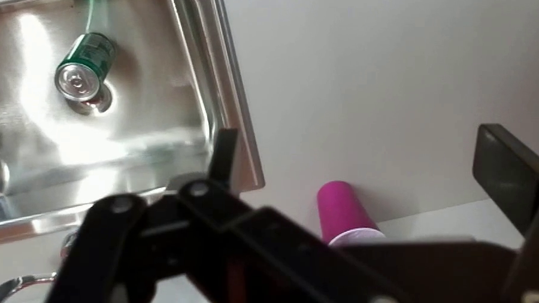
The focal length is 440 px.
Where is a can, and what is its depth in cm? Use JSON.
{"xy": [86, 63], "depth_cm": 54.7}
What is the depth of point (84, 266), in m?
0.089
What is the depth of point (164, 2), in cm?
60.8
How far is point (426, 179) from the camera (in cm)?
70.6
